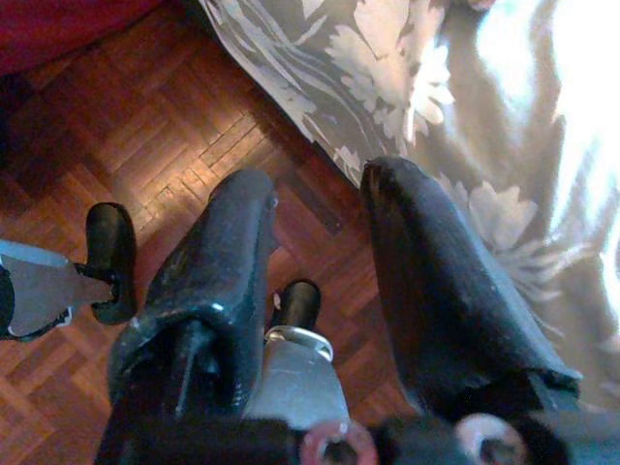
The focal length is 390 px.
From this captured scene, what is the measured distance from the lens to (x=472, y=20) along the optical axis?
0.237 metres

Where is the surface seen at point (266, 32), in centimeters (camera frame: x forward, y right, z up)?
(33.7, -3.4, 17.0)

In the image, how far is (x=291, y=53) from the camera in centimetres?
33.7

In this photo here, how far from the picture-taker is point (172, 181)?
65.8 centimetres

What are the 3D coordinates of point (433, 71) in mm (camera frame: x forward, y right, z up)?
(255, 84, 104)

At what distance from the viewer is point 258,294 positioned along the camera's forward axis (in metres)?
0.065

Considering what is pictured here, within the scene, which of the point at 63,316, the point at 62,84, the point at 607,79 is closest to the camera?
the point at 607,79

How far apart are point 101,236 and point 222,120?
271 mm

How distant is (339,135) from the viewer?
0.396 metres

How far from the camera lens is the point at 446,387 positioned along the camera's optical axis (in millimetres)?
63

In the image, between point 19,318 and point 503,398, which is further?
point 19,318

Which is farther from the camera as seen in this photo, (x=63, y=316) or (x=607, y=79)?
(x=63, y=316)

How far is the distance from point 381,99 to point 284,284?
44.7 centimetres

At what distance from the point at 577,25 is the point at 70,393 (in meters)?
0.836

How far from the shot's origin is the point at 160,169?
25.87 inches

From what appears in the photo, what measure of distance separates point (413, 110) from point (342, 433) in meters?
0.258

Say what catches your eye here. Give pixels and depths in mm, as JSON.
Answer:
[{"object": "grey floral sheet", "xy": [504, 126], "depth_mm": 251}]

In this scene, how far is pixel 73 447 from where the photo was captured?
68.9cm
